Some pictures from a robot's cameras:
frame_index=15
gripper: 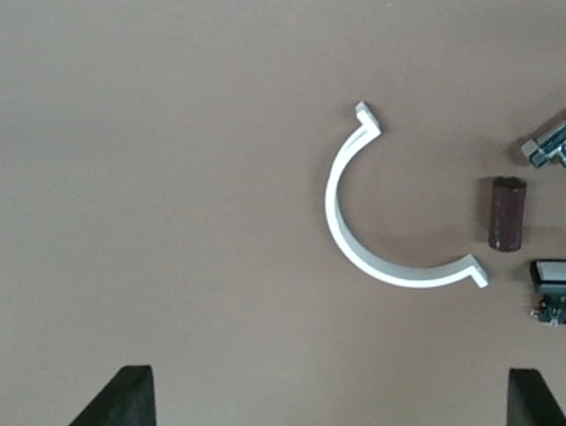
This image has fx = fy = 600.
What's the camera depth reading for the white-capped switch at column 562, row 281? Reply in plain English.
The depth is 19.8 inches.
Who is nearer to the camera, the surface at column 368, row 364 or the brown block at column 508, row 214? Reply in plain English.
The nearer one is the brown block at column 508, row 214.
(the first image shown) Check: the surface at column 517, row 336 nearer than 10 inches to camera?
No
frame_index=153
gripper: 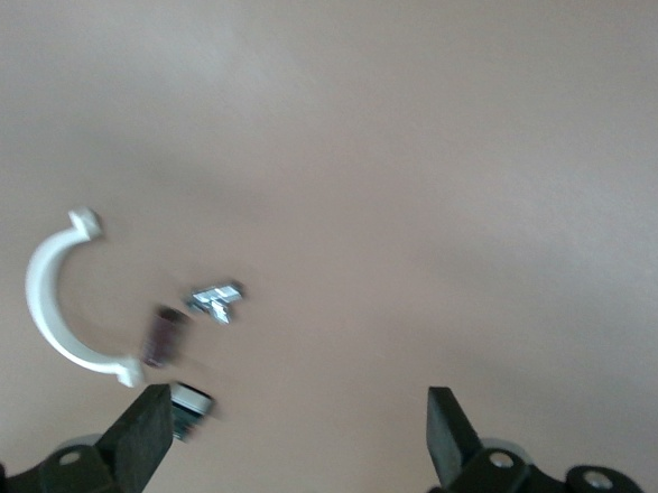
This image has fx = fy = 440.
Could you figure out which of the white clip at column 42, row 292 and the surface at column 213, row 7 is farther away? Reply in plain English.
The farther one is the white clip at column 42, row 292.
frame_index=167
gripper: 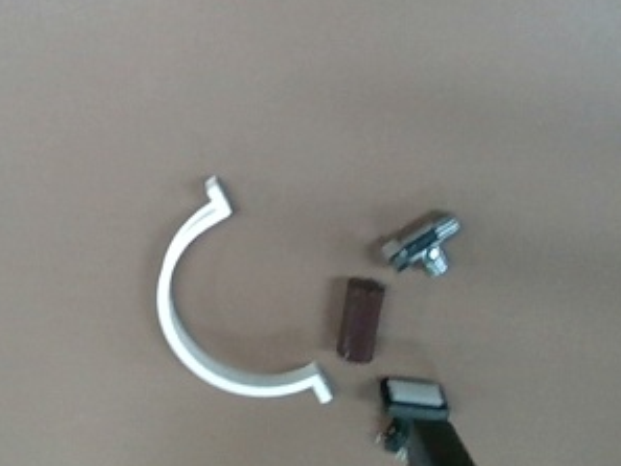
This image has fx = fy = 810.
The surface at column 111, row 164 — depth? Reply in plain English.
The surface at column 111, row 164 sits about 23.8 inches away.
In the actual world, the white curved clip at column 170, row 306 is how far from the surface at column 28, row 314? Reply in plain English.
Roughly 4.7 inches.
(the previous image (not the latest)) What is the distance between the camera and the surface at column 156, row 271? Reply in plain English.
It's roughly 18.7 inches from the lens.
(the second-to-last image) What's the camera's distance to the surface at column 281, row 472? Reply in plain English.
20.0 inches or so.
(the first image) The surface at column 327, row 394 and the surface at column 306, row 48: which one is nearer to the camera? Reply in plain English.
The surface at column 306, row 48 is nearer.
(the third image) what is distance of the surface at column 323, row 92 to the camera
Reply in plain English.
23.8 inches from the camera.
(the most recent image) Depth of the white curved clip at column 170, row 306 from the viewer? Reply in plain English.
Roughly 24.7 inches.
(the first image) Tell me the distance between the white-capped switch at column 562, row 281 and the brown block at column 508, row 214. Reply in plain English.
Straight line: 3.2 inches.
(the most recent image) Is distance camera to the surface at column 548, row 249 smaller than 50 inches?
Yes
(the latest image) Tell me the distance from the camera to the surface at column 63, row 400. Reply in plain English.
It's roughly 26.1 inches from the lens.
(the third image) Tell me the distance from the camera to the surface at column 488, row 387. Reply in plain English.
Roughly 27.2 inches.
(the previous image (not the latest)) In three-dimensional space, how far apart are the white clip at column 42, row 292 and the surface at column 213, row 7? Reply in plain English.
I get 14.0 inches.
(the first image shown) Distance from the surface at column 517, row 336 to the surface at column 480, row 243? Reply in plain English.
Roughly 4.3 inches.
